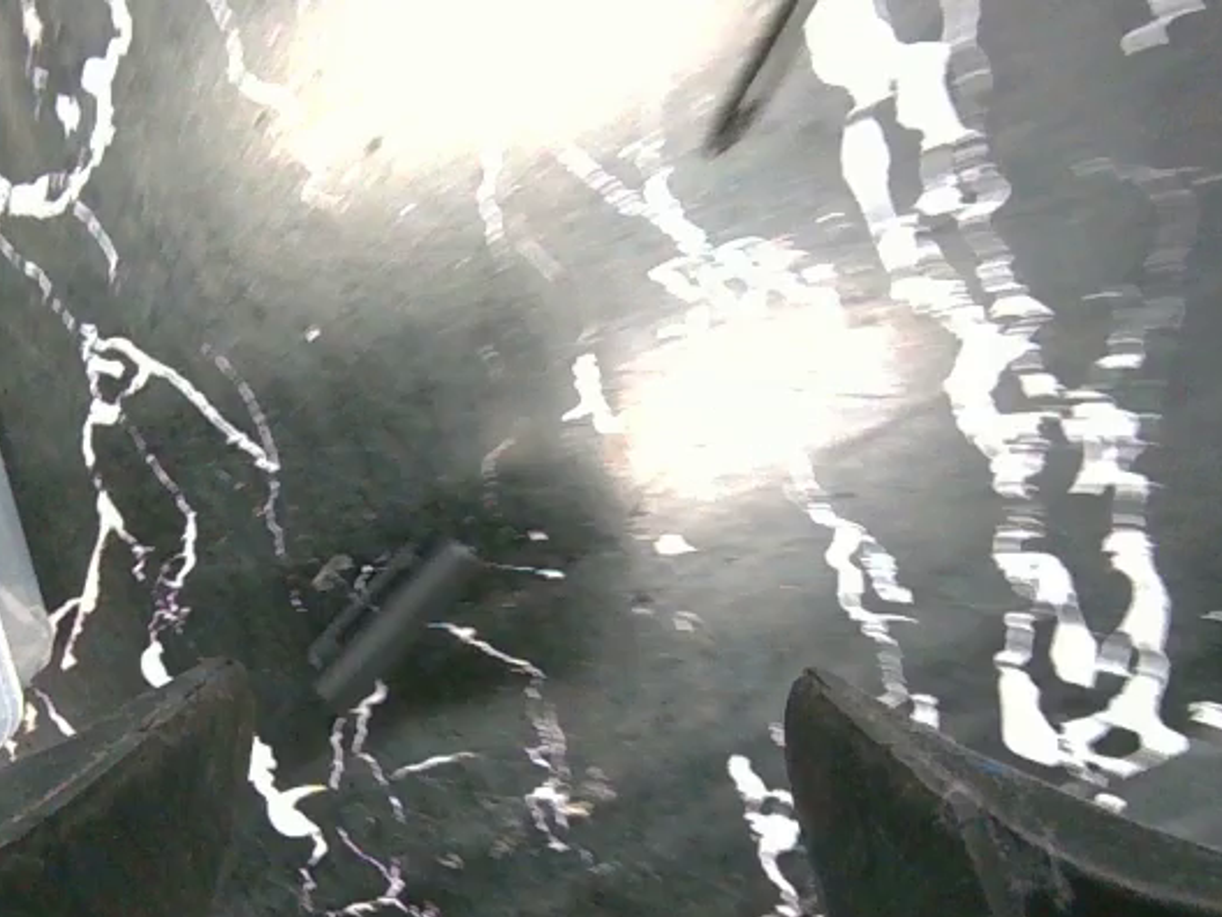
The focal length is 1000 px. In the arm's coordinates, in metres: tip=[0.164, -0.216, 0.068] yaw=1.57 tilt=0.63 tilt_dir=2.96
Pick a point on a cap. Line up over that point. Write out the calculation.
Cap: pixel (389, 621)
Spot straight below the gripper: (482, 581)
Offset right in the image ~ -0.018 m
Offset up in the image ~ -0.008 m
Image right, in the arm's axes = (cos(yaw), sin(yaw)) = (cos(1.57), sin(1.57)) = (0.001, 1.000)
Image up, in the arm's axes = (-sin(yaw), cos(yaw)) = (-1.000, 0.001)
Move = offset right * image right + offset up * image up = -0.018 * (0.001, 1.000) + (-0.008) * (-1.000, 0.001) = (0.008, -0.018) m
Goal = tip + move = (0.164, -0.216) + (0.008, -0.018) = (0.172, -0.234) m
Distance to move = sqrt(0.008**2 + (-0.018)**2) = 0.01970 m
Lined up to begin with (within 0.02 m)? 0.01970 < 0.02, so yes
